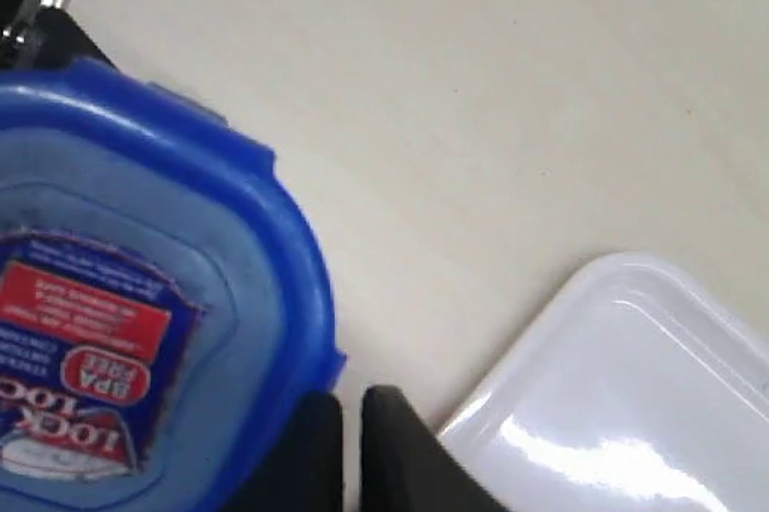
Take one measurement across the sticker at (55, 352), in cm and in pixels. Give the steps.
Actual size ≈ 4.1 cm
Edges: (12, 470), (97, 243)
Size in pixels = √((97 - 12)² + (470 - 243)²) = 242 px
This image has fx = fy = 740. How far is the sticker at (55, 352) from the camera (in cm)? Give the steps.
Depth = focal length · actual size / size in pixels = 740 · 4.1 / 242 = 12.5 cm
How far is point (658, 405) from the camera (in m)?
0.318
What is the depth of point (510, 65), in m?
0.331
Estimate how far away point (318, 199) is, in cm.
32.0
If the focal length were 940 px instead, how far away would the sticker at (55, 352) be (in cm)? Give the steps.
Depth = focal length · actual size / size in pixels = 940 · 4.1 / 242 = 15.9 cm
